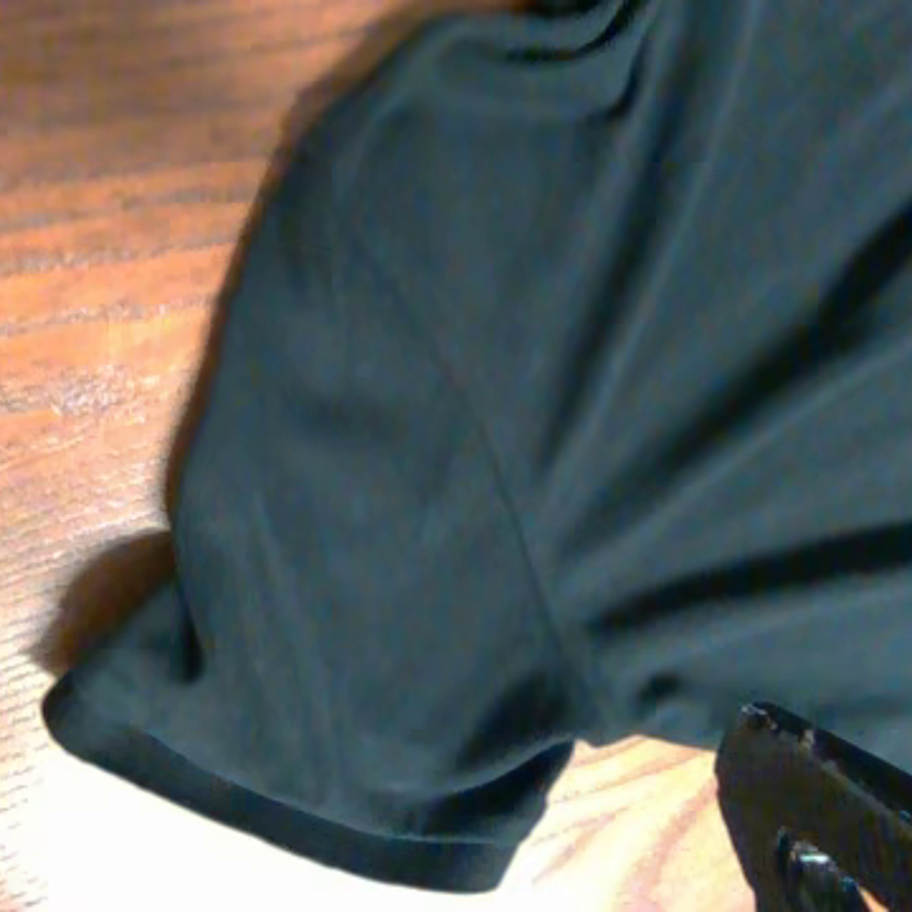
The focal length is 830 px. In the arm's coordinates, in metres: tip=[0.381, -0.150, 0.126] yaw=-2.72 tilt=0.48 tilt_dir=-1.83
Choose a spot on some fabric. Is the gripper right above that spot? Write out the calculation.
Fabric: pixel (667, 452)
Going straight down, the gripper lands at: (185, 543)
Offset right in the picture ~ 0.154 m
Offset up in the picture ~ 0.022 m
Picture right, in the arm's axes = (cos(yaw), sin(yaw)) = (cos(-2.72), sin(-2.72)) = (-0.912, -0.409)
Picture up, in the arm's axes = (-sin(yaw), cos(yaw)) = (0.409, -0.912)
Move = offset right * picture right + offset up * picture up = 0.154 * (-0.912, -0.409) + 0.022 * (0.409, -0.912) = (-0.131, -0.083) m
Goal = tip + move = (0.381, -0.150) + (-0.131, -0.083) = (0.250, -0.233) m
Length of the move = sqrt((-0.131)**2 + (-0.083)**2) = 0.155 m
Lined up (within 0.02 m)? 0.155 >= 0.02, so no
